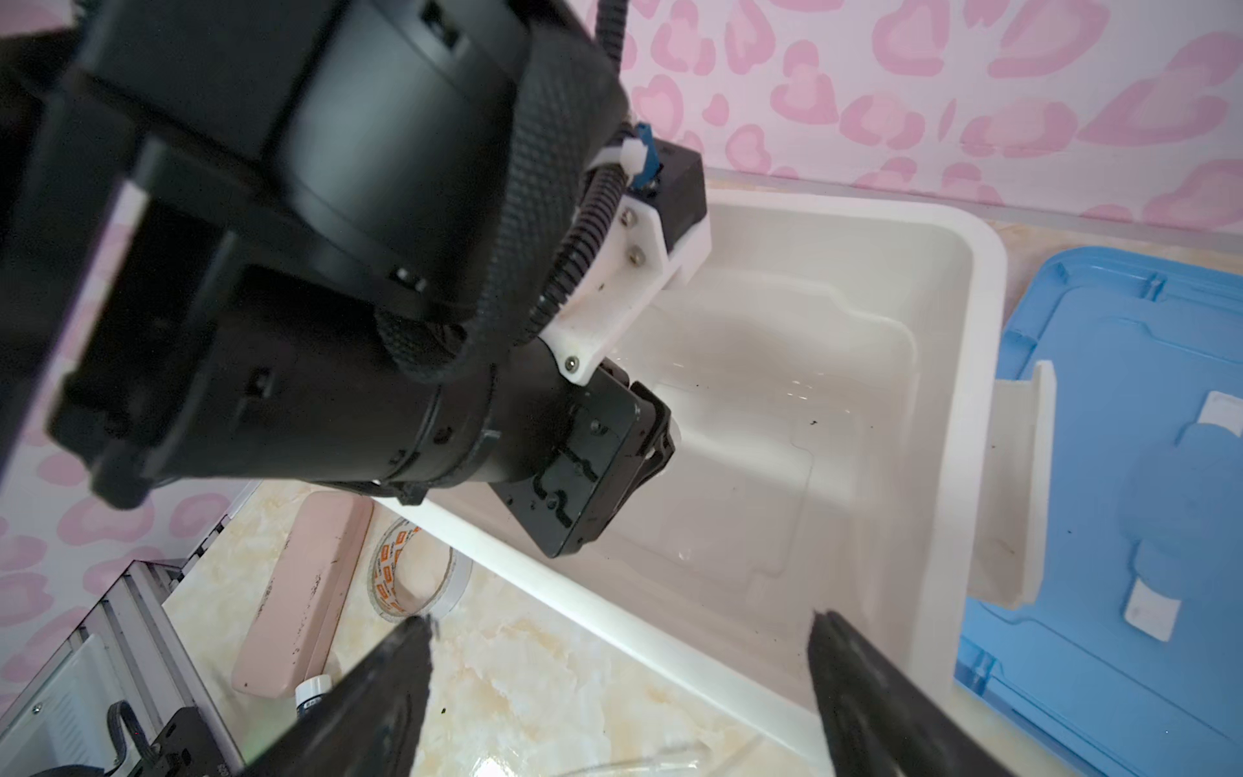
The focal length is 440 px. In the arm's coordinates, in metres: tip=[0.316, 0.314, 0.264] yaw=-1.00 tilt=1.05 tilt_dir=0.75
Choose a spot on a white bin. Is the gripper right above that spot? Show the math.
White bin: pixel (817, 360)
Where the gripper would land: (679, 653)
Gap right in the image ≈ 0.101 m
Gap up in the image ≈ 0.183 m
Image right, in the arm's axes = (cos(yaw), sin(yaw)) = (cos(-1.00), sin(-1.00)) = (0.540, -0.841)
Image up, in the arm's axes = (-sin(yaw), cos(yaw)) = (0.841, 0.540)
Move = gap right * image right + gap up * image up = 0.101 * (0.540, -0.841) + 0.183 * (0.841, 0.540) = (0.208, 0.014) m
Target = tip + move = (0.316, 0.314) + (0.208, 0.014) = (0.524, 0.328) m
Length of the move = sqrt(0.208^2 + 0.014^2) = 0.208 m
Lined up (within 0.02 m)? 0.208 >= 0.02, so no
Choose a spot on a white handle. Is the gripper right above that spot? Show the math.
White handle: pixel (1012, 527)
Where the gripper would land: (679, 653)
Gap right in the image ≈ 0.124 m
Gap up in the image ≈ 0.036 m
Image right, in the arm's axes = (cos(yaw), sin(yaw)) = (cos(-1.00), sin(-1.00)) = (0.540, -0.841)
Image up, in the arm's axes = (-sin(yaw), cos(yaw)) = (0.841, 0.540)
Move = gap right * image right + gap up * image up = 0.124 * (0.540, -0.841) + 0.036 * (0.841, 0.540) = (0.097, -0.085) m
Target = tip + move = (0.316, 0.314) + (0.097, -0.085) = (0.413, 0.229) m
Length of the move = sqrt(0.097^2 + (-0.085)^2) = 0.129 m
Lined up (within 0.02 m)? 0.129 >= 0.02, so no
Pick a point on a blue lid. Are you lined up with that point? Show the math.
Blue lid: pixel (1133, 702)
Where the gripper would land: (679, 653)
Gap right in the image ≈ 0.217 m
Gap up in the image ≈ -0.021 m
Image right, in the arm's axes = (cos(yaw), sin(yaw)) = (cos(-1.00), sin(-1.00)) = (0.540, -0.841)
Image up, in the arm's axes = (-sin(yaw), cos(yaw)) = (0.841, 0.540)
Move = gap right * image right + gap up * image up = 0.217 * (0.540, -0.841) + (-0.021) * (0.841, 0.540) = (0.100, -0.194) m
Target = tip + move = (0.316, 0.314) + (0.100, -0.194) = (0.416, 0.120) m
Length of the move = sqrt(0.100^2 + (-0.194)^2) = 0.218 m
Lined up (within 0.02 m)? 0.218 >= 0.02, so no
